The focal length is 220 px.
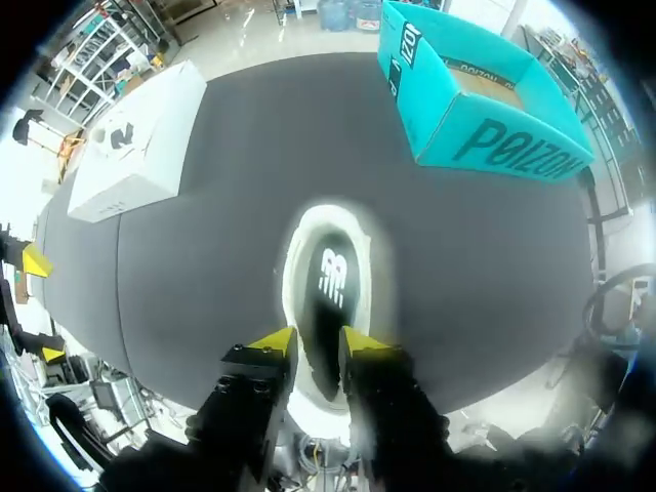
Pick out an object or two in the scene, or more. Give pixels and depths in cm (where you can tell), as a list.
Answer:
- teal shoebox (483,101)
- dark insole (330,278): 22.5 cm
- shoe (328,220): 19.1 cm

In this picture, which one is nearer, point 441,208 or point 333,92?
point 441,208

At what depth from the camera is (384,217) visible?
276mm

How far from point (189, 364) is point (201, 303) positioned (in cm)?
12.0

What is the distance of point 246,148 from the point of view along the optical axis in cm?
30.6

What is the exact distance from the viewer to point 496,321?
24.4cm

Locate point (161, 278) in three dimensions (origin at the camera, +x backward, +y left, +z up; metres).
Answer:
(-0.298, 0.277, -0.051)

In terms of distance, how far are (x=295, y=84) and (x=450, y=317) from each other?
18.30 inches

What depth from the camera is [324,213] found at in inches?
7.45

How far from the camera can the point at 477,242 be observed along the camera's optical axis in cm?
26.0

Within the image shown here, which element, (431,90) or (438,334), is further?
(438,334)

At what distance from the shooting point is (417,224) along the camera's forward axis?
27.1 cm

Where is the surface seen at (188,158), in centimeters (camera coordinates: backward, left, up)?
(-31.7, 24.4, 16.5)

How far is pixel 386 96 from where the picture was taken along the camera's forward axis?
29.7cm

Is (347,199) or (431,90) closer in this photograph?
(431,90)

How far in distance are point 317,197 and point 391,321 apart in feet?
0.630

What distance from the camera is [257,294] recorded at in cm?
28.0

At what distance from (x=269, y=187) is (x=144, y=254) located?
27.8 cm
